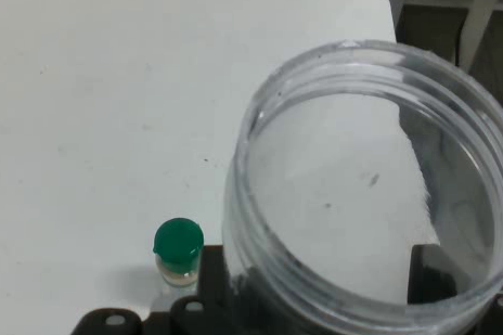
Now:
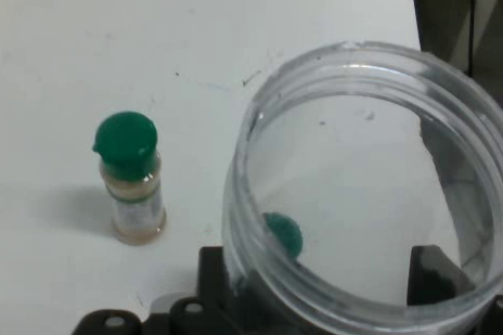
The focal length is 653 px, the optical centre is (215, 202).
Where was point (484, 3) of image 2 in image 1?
[468, 45]
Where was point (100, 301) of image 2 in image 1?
out of view
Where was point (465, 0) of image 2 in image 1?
[451, 36]
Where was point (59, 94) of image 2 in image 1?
[107, 182]
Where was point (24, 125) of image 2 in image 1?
[81, 211]
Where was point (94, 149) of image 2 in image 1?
[154, 250]
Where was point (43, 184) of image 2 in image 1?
[101, 264]
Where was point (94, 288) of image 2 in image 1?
out of view
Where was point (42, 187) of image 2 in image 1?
[101, 266]
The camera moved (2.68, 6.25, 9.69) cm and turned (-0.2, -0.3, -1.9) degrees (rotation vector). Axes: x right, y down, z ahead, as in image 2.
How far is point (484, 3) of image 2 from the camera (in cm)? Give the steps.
Same point in image 1: (468, 45)
Lens distortion: small
Corrected for the turn = (468, 45) rotated by (0.2, 0.3, 1.9) degrees = (477, 51)
Shift in y = 51 − 3 = 48 px
Pixels from centre = 51 − 202 = -151 px
Depth = (focal length × move down − pixels from centre × move ahead) / shift = (653 × 6.25 − (-151) × 9.69) / 48 = (4081.25 − (-1463.19)) / 48 = 5544.44 / 48 = 115.5 cm
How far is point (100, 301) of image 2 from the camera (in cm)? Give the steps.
Same point in image 1: out of view, so can't triangulate
Estimated depth ≈ 43.1 cm
